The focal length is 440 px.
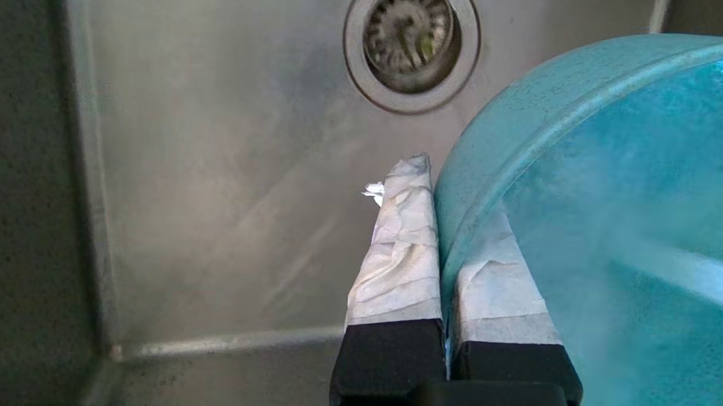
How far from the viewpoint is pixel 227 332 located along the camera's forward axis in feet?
1.276

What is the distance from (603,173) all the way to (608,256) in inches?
1.15

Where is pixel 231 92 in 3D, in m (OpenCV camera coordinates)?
(-0.096, -0.083, 0.333)

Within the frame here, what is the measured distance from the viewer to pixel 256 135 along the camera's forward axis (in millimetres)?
348

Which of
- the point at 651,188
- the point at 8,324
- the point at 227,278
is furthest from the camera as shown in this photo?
the point at 227,278

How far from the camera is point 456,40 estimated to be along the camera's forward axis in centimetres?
36.5

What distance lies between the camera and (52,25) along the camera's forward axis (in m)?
0.273

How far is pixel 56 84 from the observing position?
27.9 cm

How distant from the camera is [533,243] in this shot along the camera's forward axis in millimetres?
145

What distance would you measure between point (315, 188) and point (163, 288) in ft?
0.473

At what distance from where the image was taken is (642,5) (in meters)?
0.390

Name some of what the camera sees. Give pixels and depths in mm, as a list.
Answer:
- bowl (634, 214): 139 mm

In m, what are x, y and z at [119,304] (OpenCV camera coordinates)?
(-0.189, 0.079, 0.357)

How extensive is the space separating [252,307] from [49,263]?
0.159 m

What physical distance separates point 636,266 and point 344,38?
0.886 ft

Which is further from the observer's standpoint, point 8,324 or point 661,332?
point 8,324

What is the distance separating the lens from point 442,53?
1.200 ft

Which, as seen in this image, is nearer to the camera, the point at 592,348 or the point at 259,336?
the point at 592,348
